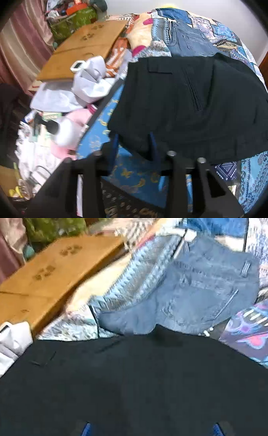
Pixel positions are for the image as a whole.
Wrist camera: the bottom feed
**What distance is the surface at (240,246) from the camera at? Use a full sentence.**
Looking through the camera, the surface at (240,246) is about 529 mm away.

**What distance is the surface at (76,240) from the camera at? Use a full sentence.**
Looking through the camera, the surface at (76,240) is about 851 mm away.

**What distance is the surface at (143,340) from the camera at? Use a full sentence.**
Looking through the camera, the surface at (143,340) is about 294 mm away.

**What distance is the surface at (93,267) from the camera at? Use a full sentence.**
Looking through the camera, the surface at (93,267) is about 660 mm away.

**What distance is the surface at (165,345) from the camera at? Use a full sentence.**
Looking through the camera, the surface at (165,345) is about 266 mm away.

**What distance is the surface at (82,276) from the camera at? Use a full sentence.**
Looking through the camera, the surface at (82,276) is about 633 mm away.

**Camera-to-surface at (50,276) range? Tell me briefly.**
The surface at (50,276) sits 668 mm from the camera.

